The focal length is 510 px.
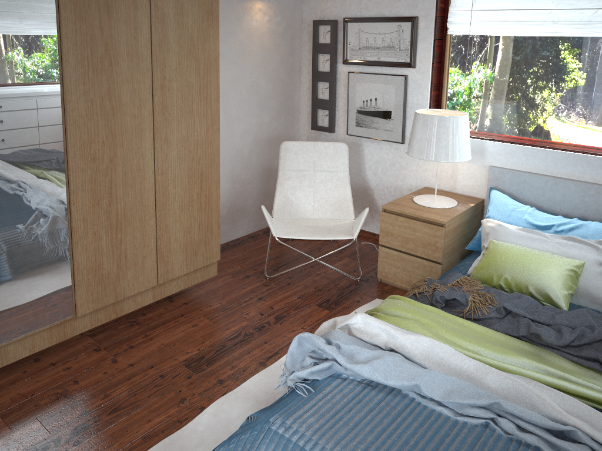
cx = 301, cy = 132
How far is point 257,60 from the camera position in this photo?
3917 mm

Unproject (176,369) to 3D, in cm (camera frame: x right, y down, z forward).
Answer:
(-58, 110, 239)

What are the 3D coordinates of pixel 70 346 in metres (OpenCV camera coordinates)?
(-1.14, 1.06, 2.55)

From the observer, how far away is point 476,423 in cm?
166

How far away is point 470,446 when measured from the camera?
5.18 feet

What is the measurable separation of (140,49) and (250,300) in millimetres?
1584

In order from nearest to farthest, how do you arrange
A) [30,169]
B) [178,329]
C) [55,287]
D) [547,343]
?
[547,343] < [30,169] < [55,287] < [178,329]

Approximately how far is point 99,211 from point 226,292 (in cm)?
106

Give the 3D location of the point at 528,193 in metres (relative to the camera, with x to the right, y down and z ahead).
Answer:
(1.43, 0.38, 3.22)

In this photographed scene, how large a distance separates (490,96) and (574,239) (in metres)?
1.15

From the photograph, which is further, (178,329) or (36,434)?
(178,329)

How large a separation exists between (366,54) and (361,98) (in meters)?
0.34

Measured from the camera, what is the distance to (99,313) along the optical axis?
2516 millimetres

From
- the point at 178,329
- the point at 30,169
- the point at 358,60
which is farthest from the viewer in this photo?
the point at 358,60

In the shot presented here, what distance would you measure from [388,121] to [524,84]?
957 mm

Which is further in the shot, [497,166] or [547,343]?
[497,166]

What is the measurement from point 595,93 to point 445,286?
154 cm

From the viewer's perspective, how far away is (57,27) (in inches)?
85.2

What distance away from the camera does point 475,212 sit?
3329mm

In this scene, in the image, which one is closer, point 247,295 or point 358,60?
point 247,295

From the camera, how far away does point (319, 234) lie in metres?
3.29

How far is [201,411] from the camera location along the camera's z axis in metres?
2.12

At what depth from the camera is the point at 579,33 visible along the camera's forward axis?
306 cm
